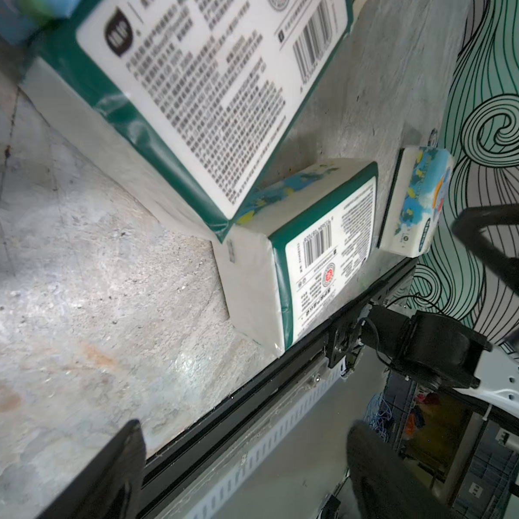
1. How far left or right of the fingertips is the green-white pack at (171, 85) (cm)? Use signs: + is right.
-2.4
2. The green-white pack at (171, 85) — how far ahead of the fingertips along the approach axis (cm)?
4.7
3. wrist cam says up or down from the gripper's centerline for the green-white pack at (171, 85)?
up
